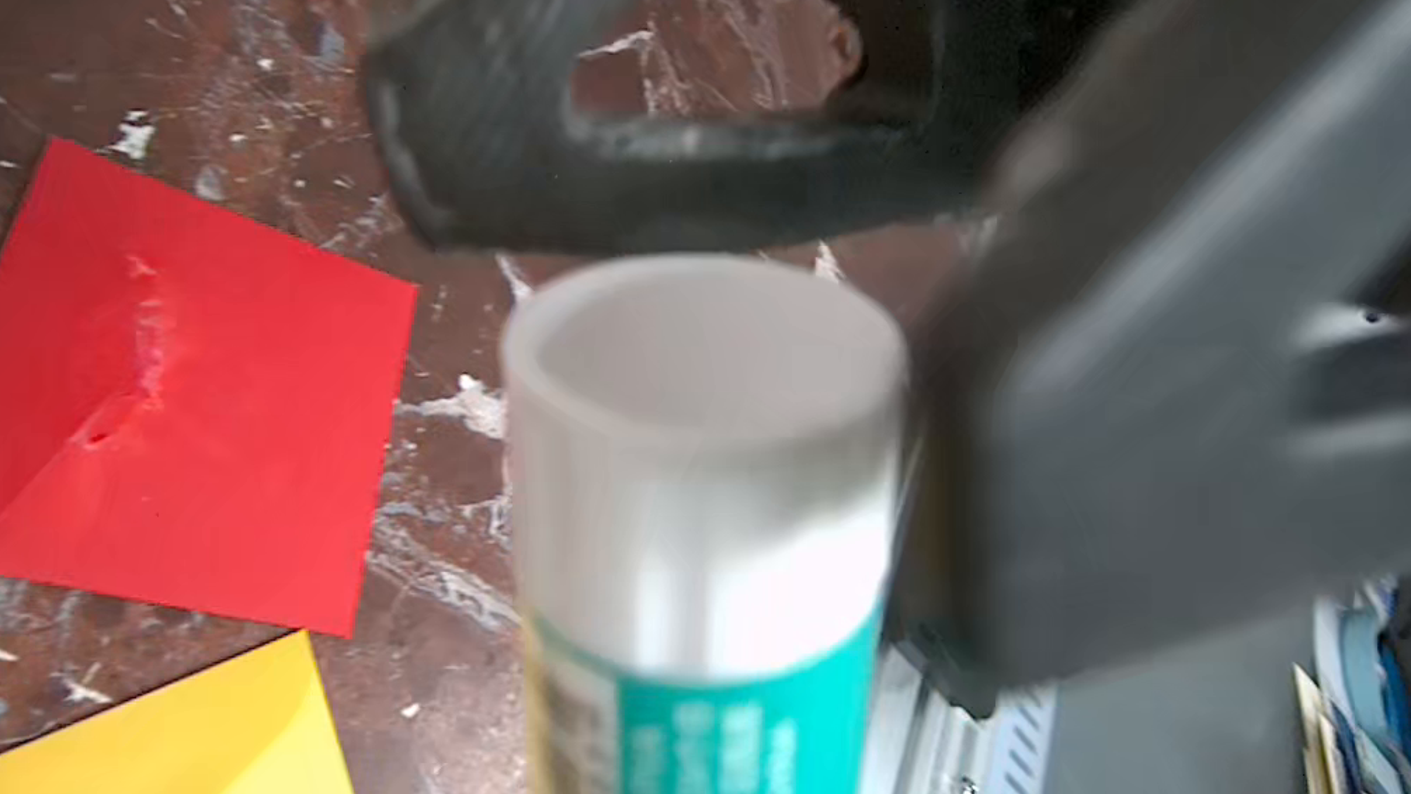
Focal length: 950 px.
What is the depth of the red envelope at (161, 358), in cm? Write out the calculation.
Physical size ≈ 10.8 cm
Edge pixels: (115, 597), (193, 197)
Apparent size = √((193 − 115)² + (597 − 197)²) = 408 px
Depth = focal length × physical size / apparent size = 950 × 10.8 / 408 = 25.1 cm
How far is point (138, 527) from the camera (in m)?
0.245
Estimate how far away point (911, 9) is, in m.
0.099
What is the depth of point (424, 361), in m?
0.317
